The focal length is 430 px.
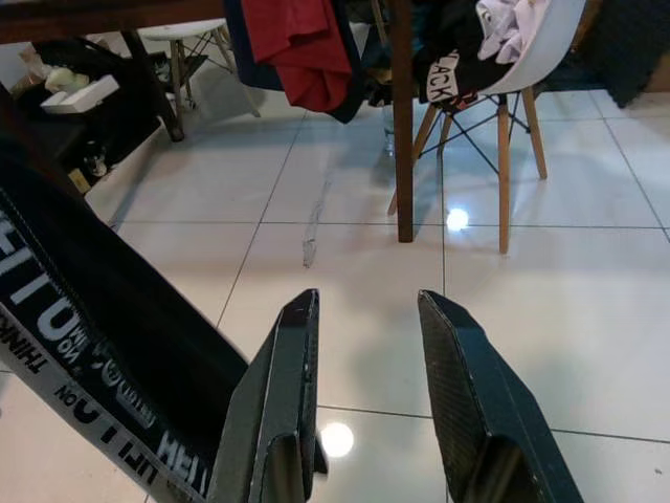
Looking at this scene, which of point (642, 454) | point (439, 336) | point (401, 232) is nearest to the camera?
point (439, 336)

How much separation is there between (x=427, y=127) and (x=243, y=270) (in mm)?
627

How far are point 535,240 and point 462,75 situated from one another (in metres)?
0.51

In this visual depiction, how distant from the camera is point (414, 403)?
865 millimetres

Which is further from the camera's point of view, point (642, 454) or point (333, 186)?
point (333, 186)

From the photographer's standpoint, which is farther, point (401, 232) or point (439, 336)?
point (401, 232)

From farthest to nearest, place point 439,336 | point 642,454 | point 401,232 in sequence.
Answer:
point 401,232 → point 642,454 → point 439,336

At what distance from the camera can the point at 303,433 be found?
0.231 feet

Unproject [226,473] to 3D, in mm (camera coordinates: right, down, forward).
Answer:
(-16, 34, 63)

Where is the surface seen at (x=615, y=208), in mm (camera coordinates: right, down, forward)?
(748, -107, 1129)

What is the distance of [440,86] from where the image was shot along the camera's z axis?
82.9 centimetres

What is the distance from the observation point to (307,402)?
7.4cm

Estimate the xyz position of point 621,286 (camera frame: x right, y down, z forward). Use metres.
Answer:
(0.653, 0.087, 0.964)

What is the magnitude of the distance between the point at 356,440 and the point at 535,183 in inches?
34.91

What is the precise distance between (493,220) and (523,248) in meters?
0.12

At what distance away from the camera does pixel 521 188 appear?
1242 mm

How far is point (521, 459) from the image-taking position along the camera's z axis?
6.5 centimetres

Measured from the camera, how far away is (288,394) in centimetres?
7.4

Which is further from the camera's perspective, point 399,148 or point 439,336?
point 399,148

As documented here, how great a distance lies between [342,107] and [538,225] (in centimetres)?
64.3

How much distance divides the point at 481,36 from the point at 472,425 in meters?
0.86

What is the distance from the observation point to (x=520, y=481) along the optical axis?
0.213ft

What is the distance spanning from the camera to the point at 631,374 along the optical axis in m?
0.83
